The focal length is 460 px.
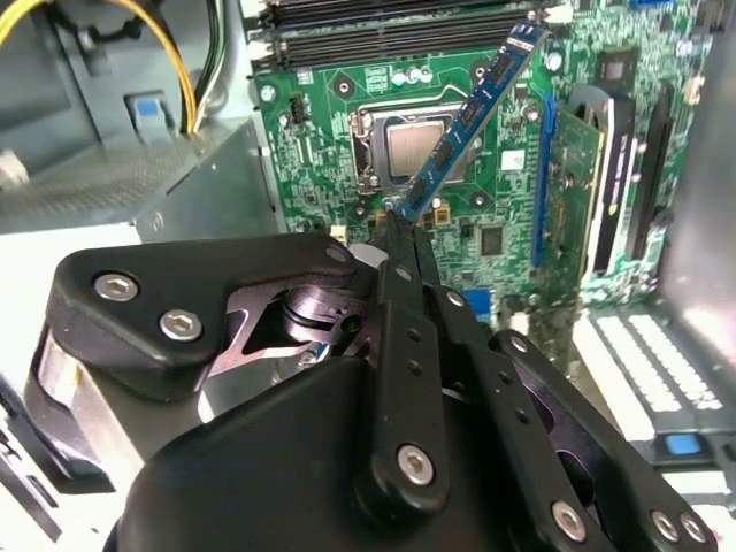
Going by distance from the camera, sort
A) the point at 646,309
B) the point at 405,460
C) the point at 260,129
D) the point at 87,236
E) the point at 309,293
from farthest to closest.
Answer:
the point at 646,309 > the point at 260,129 > the point at 87,236 > the point at 309,293 > the point at 405,460

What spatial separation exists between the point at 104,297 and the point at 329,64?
213 mm

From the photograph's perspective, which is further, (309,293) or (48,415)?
(309,293)

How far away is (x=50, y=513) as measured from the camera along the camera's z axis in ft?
0.692

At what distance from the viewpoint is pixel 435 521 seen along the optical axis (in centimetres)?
6.6

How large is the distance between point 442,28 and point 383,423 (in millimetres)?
226

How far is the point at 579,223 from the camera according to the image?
22.1cm

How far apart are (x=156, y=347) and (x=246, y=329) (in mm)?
33

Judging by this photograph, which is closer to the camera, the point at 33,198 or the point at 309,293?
the point at 309,293

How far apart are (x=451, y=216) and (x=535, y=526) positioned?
24.1 cm

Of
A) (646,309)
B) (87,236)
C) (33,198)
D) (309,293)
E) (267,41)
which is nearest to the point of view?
(309,293)

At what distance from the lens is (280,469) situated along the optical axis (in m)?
0.063

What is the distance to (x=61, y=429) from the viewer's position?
8.5cm

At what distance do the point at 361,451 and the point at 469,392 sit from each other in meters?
0.036

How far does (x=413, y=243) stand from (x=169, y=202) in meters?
0.091

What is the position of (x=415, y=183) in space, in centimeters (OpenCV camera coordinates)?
(2.0, -3.7, 18.8)

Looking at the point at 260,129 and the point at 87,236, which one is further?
the point at 260,129

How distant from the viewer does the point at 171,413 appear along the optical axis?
0.237 ft

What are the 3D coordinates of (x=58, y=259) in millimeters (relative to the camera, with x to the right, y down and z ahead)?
(-104, -4, 152)

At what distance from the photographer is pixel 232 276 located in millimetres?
91

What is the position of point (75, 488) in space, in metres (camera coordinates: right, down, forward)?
(-0.133, 0.099, 0.206)

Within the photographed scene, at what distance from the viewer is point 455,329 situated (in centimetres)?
11.5

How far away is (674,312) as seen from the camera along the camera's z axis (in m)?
0.298
